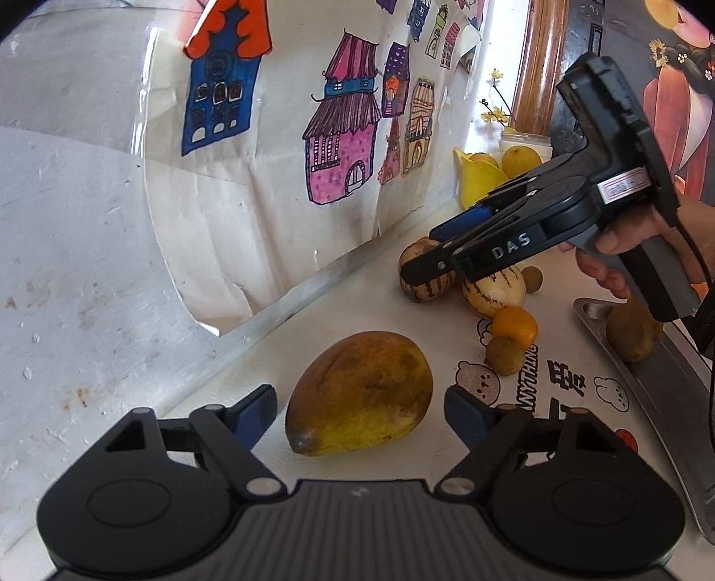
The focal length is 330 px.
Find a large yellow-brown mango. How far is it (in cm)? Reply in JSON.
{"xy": [358, 393], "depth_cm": 12.2}
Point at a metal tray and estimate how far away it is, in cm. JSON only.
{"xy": [595, 309], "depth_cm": 30.2}
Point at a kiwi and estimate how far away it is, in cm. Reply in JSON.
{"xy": [632, 331], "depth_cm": 22.6}
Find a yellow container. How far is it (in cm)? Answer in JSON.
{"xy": [481, 181], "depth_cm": 41.2}
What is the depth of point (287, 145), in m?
0.149
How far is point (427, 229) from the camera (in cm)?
39.7
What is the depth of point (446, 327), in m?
0.245
